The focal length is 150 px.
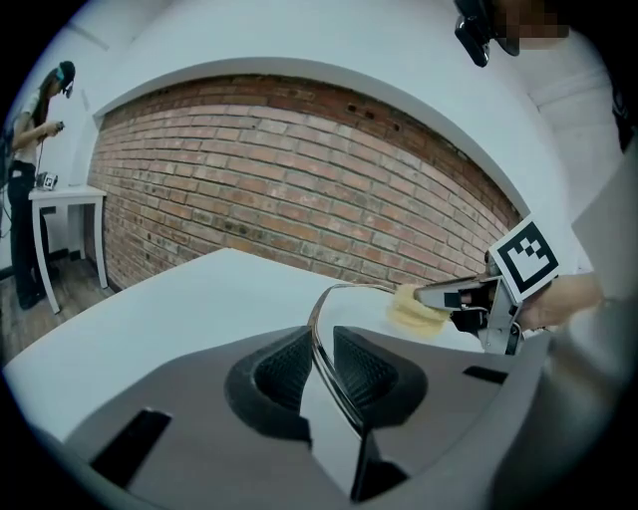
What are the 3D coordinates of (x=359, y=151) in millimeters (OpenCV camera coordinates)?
(141, -373, 481)

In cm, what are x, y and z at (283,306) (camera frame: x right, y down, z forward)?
(-6.5, 9.2, 25.0)

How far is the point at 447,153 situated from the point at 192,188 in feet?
3.618

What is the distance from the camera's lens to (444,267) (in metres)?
0.586

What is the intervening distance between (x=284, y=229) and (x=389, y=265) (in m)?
0.429

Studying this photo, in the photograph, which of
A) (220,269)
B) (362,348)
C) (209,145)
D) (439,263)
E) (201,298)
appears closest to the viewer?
(362,348)

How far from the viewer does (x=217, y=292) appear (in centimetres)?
21.7

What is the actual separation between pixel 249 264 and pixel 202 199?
40.0 cm

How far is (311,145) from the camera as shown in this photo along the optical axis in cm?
47.3

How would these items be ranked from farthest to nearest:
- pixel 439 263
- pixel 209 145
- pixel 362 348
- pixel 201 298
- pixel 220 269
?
pixel 439 263 → pixel 209 145 → pixel 220 269 → pixel 201 298 → pixel 362 348

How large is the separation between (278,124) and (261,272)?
0.540 metres

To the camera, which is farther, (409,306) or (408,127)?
(408,127)

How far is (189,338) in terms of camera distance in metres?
0.123

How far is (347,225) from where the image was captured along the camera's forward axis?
53.6cm

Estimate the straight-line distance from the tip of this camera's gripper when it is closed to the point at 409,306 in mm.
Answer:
167

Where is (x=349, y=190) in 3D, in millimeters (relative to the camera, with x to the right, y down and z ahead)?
(103, -226, 511)

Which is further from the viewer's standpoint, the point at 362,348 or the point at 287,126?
the point at 287,126

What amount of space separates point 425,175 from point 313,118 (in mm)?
492

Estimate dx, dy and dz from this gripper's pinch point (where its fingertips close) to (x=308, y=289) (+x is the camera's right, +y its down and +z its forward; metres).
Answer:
(-0.036, 0.030, 0.233)

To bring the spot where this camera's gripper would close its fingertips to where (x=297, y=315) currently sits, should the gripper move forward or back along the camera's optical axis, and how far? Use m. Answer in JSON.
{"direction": "forward", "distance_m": 0.129}

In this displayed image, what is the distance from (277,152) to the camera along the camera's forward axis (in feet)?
1.554

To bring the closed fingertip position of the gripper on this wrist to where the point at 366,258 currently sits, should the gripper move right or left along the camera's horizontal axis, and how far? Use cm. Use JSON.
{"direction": "right", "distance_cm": 16.7}

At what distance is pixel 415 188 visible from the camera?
0.513 m

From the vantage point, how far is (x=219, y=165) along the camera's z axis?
1.546 feet

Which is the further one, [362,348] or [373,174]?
[373,174]

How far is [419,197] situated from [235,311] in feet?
2.247

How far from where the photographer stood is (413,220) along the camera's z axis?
539 mm
